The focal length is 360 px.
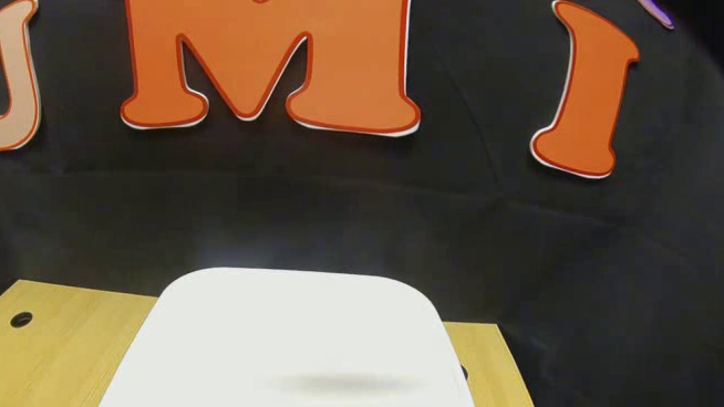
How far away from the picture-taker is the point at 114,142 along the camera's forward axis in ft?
1.23

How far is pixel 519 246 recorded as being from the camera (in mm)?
517

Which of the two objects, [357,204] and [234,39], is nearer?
[234,39]

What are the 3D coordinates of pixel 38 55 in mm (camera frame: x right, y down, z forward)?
(-377, -266, 281)

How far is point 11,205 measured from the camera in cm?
40.7

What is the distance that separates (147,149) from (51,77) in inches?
7.50

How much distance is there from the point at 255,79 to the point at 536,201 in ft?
1.31

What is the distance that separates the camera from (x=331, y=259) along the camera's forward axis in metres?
0.51

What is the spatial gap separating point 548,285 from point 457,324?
0.20 metres

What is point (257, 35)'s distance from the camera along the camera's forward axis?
12.70 inches

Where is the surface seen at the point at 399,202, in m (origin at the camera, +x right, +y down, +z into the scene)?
(0.048, -0.002, 0.461)

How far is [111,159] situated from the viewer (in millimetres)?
389

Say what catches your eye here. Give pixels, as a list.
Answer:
- lid (288, 363)

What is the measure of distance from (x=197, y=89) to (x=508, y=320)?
672mm

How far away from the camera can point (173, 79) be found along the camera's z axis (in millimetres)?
338

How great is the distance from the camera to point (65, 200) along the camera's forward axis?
417mm

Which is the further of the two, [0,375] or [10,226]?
[10,226]
